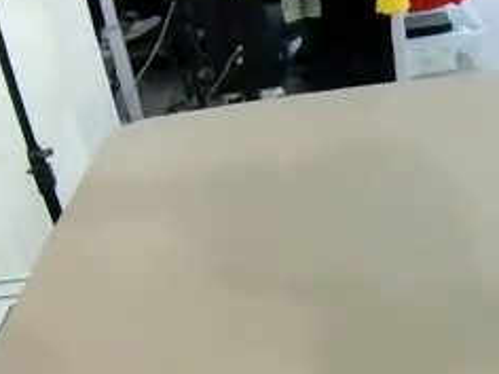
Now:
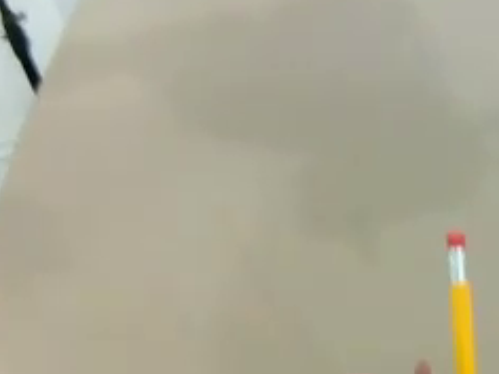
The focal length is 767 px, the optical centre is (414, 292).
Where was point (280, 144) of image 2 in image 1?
[300, 300]
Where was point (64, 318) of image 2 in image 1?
out of view
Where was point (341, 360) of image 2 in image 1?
out of view
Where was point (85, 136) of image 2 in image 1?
[100, 276]
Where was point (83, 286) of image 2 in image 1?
out of view
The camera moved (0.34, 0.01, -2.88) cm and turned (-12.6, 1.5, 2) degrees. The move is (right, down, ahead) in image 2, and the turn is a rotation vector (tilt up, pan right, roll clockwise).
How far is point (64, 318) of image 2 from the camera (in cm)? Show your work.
Match in image 1: out of view, so can't triangulate
Depth by eye ≈ 46.5 cm
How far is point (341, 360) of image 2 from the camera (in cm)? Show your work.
Match in image 1: out of view, so can't triangulate
Depth by eye ≈ 42.5 cm
